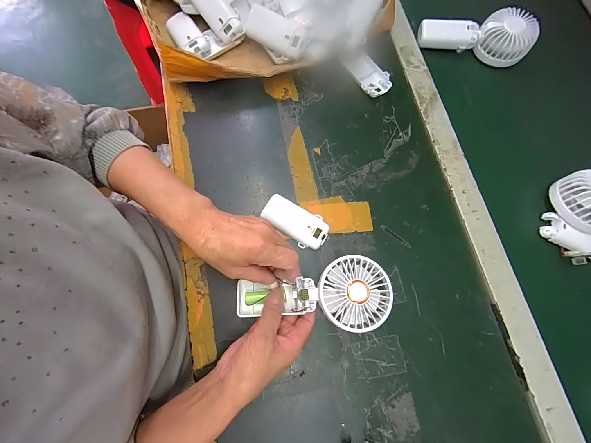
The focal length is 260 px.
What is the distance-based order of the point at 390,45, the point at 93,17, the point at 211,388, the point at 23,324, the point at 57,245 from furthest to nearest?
1. the point at 93,17
2. the point at 390,45
3. the point at 211,388
4. the point at 57,245
5. the point at 23,324

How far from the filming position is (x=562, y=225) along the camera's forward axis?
0.36 m

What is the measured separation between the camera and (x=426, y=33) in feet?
1.43

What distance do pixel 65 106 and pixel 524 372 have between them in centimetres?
60.4

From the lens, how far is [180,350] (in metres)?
0.33

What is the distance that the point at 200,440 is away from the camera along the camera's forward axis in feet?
0.81

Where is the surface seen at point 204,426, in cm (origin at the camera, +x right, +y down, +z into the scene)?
(-8.7, 19.4, 24.4)

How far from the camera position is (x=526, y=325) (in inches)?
13.22

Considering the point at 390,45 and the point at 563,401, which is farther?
the point at 390,45

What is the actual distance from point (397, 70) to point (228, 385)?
51.0 centimetres

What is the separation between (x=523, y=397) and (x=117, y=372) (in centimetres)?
45.6

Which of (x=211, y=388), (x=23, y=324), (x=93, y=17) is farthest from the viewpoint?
(x=93, y=17)

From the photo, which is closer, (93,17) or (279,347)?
(279,347)

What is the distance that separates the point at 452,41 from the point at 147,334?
2.037 ft

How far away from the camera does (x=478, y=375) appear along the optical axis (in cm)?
33.0

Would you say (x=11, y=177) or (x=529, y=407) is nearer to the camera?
(x=11, y=177)

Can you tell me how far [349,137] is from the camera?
0.40 m

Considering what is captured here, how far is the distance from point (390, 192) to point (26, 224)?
15.44 inches

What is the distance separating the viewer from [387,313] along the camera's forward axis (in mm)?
302

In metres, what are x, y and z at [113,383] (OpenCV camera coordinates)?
(-0.154, 0.137, 0.217)

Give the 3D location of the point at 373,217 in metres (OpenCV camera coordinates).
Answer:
(0.113, -0.006, 0.374)

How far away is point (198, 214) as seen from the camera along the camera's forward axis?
271 mm

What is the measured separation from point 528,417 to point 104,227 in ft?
1.74
